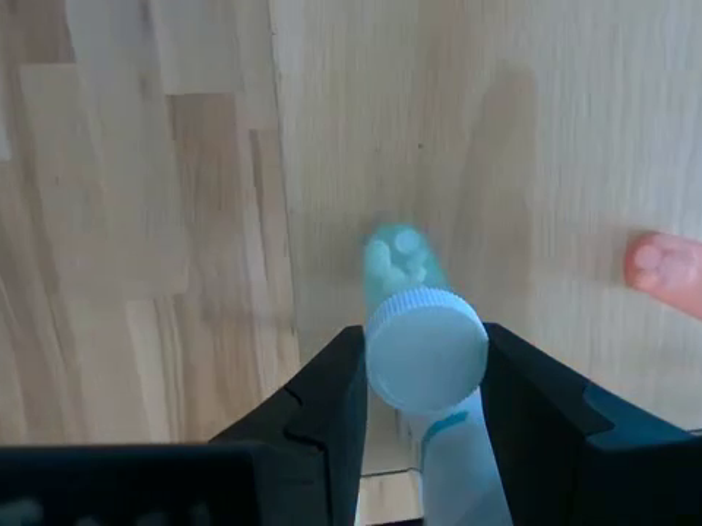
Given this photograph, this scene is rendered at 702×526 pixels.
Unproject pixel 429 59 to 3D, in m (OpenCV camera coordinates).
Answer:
(0.024, -0.062, 0.142)

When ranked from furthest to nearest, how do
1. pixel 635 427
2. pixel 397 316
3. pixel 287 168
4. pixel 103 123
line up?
pixel 103 123, pixel 287 168, pixel 397 316, pixel 635 427

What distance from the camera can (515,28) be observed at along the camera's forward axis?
144 millimetres

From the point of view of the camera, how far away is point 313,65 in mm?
139

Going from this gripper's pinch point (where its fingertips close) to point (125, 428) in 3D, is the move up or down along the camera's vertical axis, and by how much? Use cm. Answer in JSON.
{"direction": "down", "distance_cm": 9.3}

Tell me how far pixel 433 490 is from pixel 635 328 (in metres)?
0.117

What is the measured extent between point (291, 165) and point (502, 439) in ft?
0.323

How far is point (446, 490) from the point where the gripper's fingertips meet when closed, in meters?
0.031

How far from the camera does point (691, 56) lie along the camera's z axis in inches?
6.04

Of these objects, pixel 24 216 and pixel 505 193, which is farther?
pixel 24 216

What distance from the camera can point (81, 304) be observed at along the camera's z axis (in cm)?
30.4

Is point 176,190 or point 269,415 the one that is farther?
point 176,190

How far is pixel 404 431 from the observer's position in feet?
0.568

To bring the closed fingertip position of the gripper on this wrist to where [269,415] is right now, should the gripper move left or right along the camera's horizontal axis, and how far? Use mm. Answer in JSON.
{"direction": "left", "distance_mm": 29}

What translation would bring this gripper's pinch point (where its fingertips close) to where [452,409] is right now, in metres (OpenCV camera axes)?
(0.007, 0.016, 0.004)

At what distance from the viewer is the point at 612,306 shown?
0.552ft

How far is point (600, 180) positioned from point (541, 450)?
119mm

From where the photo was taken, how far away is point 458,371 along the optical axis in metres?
0.094

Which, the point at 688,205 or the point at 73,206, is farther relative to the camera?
the point at 73,206

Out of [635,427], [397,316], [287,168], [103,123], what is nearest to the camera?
[635,427]

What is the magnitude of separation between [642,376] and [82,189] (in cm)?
30.5

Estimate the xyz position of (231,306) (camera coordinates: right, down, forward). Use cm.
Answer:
(-7.7, 2.8, 31.4)

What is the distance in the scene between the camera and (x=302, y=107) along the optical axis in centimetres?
14.2

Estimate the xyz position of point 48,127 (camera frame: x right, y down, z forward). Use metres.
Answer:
(-0.170, -0.076, 0.277)

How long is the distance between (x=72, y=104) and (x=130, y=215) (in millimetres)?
68

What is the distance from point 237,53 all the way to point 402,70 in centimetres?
16.8

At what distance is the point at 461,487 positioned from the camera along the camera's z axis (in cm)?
9.4
